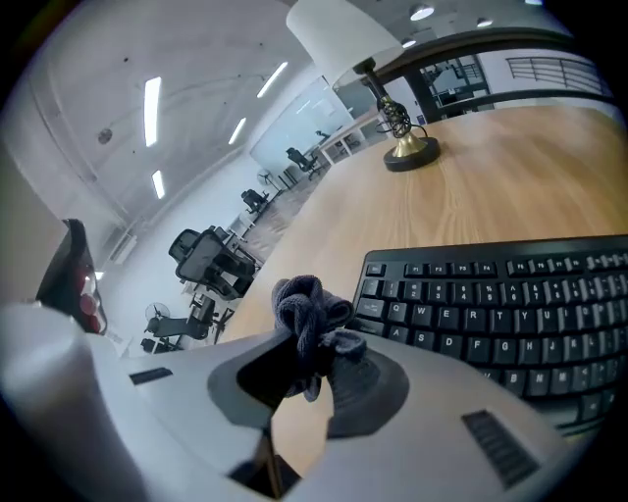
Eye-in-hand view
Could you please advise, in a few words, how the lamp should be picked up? Hold it upright by its base.
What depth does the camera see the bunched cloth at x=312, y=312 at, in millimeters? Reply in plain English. Estimated at 80 mm.
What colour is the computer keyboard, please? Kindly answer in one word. Black
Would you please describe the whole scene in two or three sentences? A gripper is holding a bunched dark cloth above a wooden desk, with a black keyboard to the right and a lamp further back. Beyond the desk is an office space with several dark chairs, white walls and bright ceiling lights.
